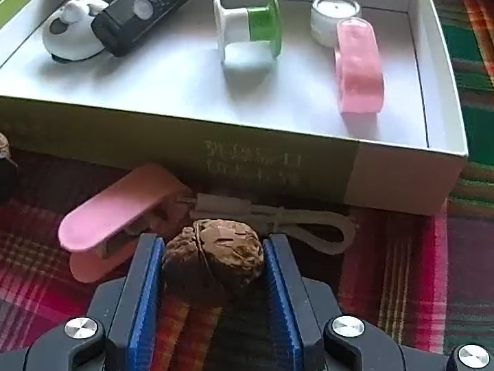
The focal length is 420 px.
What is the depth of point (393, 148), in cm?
12.1
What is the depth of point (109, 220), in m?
0.133
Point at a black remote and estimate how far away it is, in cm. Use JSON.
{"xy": [146, 9], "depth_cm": 22.3}
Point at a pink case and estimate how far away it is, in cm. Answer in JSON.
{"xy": [359, 69], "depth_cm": 16.7}
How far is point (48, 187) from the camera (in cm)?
17.4
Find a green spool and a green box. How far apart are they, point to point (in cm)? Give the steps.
Green spool: at (256, 21), depth ≈ 19.5 cm
Green box: at (211, 152), depth ≈ 14.6 cm
Difference in the image plane ≈ 6.5 cm
Depth difference = 19.5 - 14.6 = 4.9 cm
Straight-line distance = sqrt(difference in the image plane^2 + depth difference^2) = sqrt(6.5^2 + 4.9^2) = 8.1 cm
